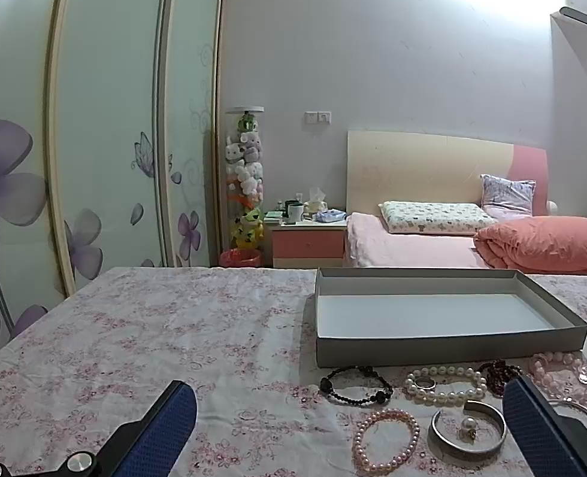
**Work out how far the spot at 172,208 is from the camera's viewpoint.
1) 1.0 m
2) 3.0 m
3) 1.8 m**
3)

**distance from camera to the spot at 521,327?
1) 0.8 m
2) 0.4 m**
2)

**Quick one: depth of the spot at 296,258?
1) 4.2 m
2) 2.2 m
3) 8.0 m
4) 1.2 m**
2)

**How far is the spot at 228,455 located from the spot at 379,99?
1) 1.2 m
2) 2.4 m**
2)

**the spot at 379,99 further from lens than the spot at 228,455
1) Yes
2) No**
1)

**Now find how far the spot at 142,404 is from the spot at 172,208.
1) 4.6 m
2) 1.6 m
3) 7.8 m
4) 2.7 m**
2)

